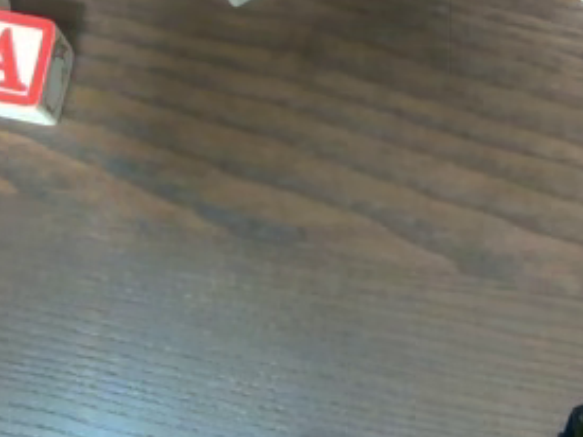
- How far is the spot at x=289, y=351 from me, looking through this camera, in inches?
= 9.8
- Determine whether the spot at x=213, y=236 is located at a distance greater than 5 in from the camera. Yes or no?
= Yes.
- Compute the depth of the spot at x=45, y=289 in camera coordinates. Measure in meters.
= 0.240
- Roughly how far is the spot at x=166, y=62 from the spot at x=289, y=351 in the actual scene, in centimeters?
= 11.4
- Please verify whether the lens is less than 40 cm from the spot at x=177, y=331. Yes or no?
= Yes.
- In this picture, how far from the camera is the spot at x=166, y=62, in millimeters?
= 249
